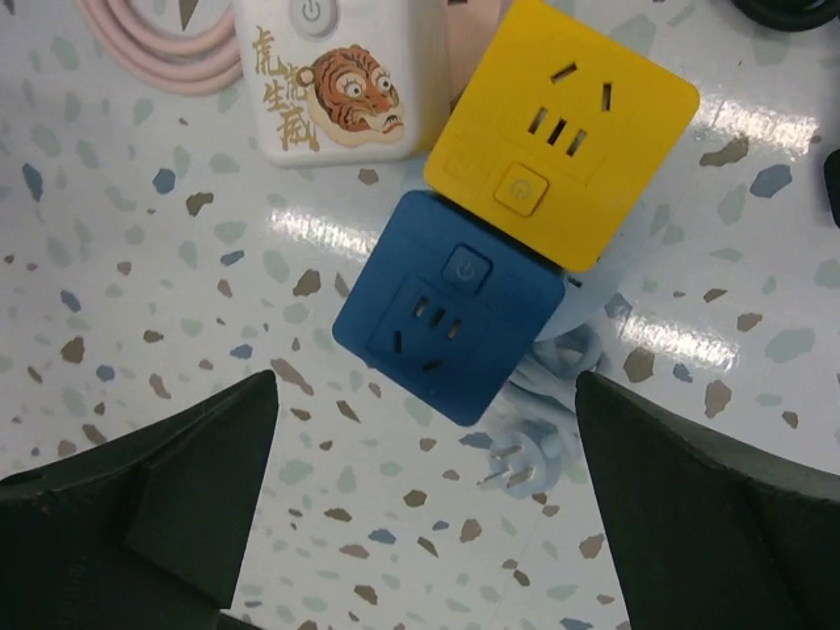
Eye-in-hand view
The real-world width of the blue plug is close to six centimetres.
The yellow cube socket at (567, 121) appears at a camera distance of fourteen centimetres.
